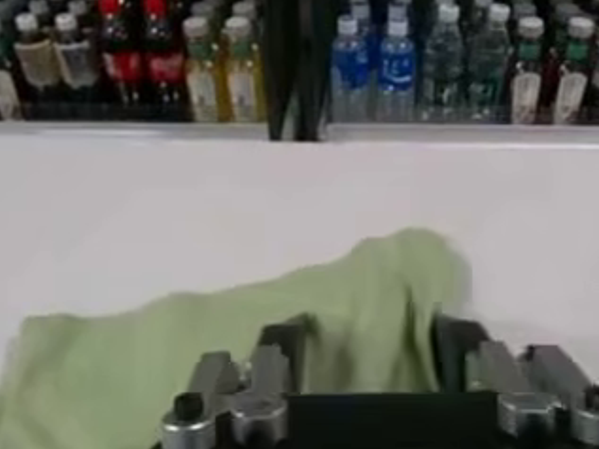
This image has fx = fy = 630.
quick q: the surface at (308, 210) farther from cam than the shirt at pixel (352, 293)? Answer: yes
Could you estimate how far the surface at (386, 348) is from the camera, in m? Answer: Around 0.237 m.
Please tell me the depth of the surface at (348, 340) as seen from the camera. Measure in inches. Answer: Looks like 9.6 in.
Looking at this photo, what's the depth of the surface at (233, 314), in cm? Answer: Approximately 25.6 cm.
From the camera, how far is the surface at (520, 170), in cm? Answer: Roughly 31.7 cm.
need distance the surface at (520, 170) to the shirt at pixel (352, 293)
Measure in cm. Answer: 12.4 cm
